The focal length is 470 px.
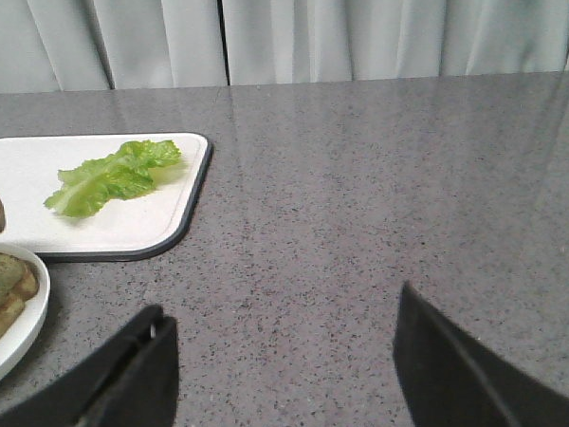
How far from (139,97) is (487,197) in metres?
0.54

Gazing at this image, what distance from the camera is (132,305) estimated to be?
37.2cm

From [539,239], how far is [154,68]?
2.015 feet

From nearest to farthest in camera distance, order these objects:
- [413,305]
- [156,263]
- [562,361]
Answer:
[413,305] < [562,361] < [156,263]

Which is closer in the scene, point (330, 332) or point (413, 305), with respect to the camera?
point (413, 305)

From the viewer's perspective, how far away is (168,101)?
2.361 ft

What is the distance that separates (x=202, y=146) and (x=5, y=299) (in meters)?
0.29

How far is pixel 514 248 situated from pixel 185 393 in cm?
29.3

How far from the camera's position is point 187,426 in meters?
0.29

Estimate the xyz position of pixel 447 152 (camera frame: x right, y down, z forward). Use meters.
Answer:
(0.189, -0.071, 0.550)

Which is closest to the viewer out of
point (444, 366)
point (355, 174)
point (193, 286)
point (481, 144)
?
point (444, 366)

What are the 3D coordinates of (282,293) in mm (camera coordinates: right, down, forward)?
(-2, 64, 375)

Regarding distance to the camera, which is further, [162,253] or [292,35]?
[292,35]

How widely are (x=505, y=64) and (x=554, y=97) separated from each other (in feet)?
0.36

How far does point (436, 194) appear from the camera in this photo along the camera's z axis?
48.0 centimetres

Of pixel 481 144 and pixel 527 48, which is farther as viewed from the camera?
pixel 527 48

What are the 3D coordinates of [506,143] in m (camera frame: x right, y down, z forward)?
(0.262, -0.082, 0.560)

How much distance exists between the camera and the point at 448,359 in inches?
3.37

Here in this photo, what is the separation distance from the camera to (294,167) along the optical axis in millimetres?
537

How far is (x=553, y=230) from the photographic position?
1.395 feet

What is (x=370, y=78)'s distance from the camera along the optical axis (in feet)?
2.49

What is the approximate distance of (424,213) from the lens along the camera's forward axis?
453 millimetres

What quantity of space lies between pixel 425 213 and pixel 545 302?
132 millimetres
